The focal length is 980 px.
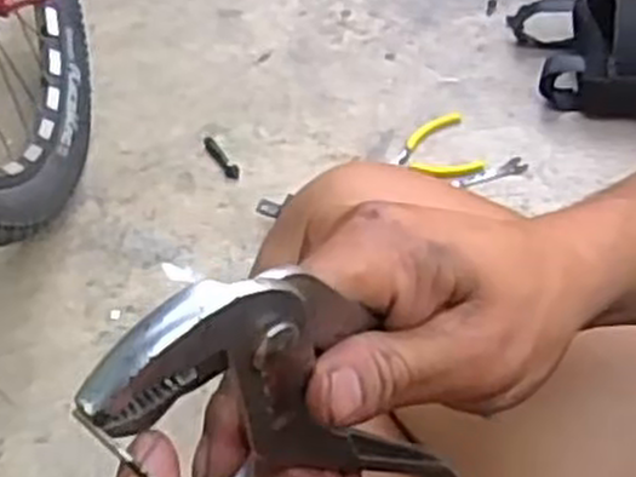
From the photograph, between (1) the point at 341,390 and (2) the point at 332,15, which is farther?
(2) the point at 332,15

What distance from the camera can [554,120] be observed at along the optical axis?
1043 mm

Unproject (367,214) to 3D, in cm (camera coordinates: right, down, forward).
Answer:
(1.5, -0.7, 29.2)

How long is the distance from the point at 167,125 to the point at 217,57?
13.3cm

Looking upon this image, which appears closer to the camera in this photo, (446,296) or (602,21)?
(446,296)

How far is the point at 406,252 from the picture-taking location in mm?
290

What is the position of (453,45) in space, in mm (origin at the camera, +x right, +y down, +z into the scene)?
(163, -231, 1165)

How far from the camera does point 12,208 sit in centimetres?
87.9

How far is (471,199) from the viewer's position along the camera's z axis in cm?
60.6

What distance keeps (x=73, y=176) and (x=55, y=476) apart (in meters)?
0.345

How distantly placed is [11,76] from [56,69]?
0.050 m

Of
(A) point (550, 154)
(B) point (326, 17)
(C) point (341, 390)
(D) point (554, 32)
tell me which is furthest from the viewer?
(B) point (326, 17)

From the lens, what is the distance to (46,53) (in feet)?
3.690

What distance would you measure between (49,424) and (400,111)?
501mm

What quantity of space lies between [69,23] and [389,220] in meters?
0.975

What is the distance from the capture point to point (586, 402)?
52.7 centimetres

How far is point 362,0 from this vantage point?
4.170ft

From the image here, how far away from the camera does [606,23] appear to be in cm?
106.4

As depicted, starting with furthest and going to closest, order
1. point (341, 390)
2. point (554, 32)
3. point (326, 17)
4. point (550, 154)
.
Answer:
point (326, 17), point (554, 32), point (550, 154), point (341, 390)

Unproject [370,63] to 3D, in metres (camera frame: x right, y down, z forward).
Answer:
(0.063, -0.209, 1.171)

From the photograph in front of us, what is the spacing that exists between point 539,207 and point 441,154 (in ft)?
0.411

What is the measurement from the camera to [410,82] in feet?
3.699

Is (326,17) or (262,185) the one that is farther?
(326,17)
